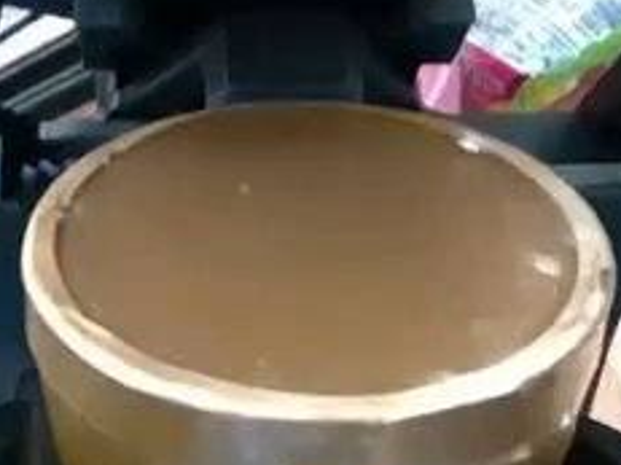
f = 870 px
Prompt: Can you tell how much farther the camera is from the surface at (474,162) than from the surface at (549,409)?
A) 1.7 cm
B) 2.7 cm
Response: B)

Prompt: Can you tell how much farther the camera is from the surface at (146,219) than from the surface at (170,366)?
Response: 2.1 cm.

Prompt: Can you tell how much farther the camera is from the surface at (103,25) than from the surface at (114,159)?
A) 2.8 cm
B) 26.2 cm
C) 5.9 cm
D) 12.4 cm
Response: A)

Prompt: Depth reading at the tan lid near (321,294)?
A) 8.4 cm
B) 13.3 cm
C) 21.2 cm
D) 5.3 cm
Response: A)

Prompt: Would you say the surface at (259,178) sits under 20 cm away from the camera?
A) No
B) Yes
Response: B)

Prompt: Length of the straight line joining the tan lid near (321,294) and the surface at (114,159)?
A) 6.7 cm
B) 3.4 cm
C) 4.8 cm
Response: B)

